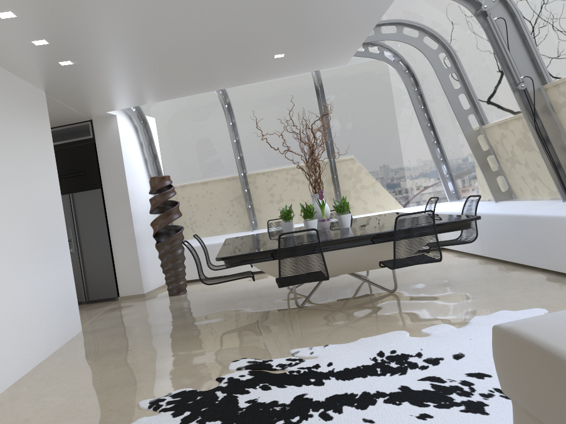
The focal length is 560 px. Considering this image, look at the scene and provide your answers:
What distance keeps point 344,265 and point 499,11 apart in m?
3.01

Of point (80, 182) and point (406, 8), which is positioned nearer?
point (406, 8)

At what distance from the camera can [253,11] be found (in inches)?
195

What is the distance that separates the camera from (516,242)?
6.38 meters

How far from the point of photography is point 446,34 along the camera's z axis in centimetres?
701

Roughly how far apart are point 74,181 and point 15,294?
13.7ft

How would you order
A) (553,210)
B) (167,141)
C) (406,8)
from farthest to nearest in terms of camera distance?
(167,141)
(406,8)
(553,210)

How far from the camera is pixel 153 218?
31.2ft

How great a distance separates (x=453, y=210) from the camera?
27.1 ft

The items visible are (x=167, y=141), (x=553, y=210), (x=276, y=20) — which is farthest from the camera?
(x=167, y=141)

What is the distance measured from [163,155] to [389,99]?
3971 millimetres

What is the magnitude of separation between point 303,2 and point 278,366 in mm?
3130

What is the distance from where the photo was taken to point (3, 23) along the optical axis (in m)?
4.32

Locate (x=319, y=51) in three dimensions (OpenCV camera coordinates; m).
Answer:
(0.44, -1.95, 6.71)

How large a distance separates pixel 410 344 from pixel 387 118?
5.61 meters

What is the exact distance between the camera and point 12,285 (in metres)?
4.92

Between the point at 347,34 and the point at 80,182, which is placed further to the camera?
the point at 80,182

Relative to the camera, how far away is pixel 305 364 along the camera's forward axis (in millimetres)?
3942

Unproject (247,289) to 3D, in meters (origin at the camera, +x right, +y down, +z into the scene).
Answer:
(-0.51, 1.10, 7.90)

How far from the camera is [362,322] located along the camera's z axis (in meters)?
4.98

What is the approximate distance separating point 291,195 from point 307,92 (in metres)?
1.77

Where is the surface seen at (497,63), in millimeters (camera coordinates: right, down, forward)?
(2443, -1694, 6355)

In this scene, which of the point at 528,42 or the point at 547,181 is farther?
the point at 547,181
